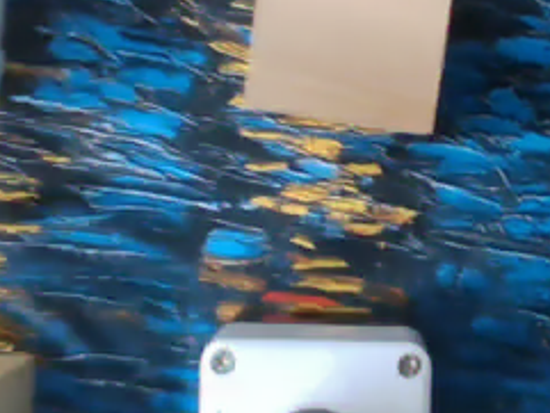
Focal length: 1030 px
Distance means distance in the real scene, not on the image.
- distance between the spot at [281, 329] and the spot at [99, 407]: 0.09m
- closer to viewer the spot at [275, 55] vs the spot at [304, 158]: The spot at [275, 55]
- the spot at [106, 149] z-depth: 0.39m
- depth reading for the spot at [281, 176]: 0.38m
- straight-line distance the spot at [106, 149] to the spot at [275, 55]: 0.09m
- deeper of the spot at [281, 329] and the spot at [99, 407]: The spot at [99, 407]
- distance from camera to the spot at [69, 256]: 0.39m
